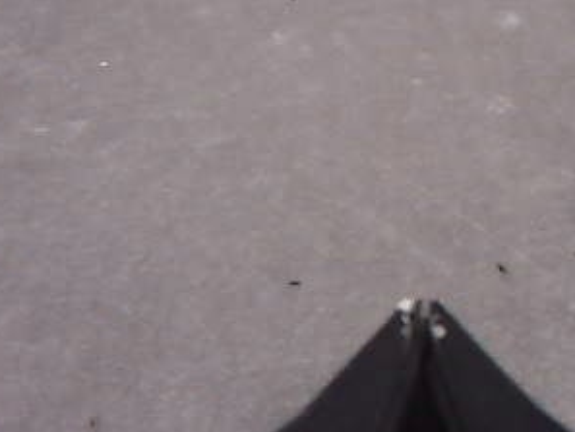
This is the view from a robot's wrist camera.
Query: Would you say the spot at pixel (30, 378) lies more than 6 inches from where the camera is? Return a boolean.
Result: True
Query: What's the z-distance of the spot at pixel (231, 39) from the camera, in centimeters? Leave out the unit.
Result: 45.8
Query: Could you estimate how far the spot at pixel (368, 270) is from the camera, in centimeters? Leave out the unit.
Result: 30.9
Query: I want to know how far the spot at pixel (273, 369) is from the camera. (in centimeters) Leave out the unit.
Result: 28.0
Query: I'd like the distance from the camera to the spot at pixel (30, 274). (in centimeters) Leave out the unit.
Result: 33.1
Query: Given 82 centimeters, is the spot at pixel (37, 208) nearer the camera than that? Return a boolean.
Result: True
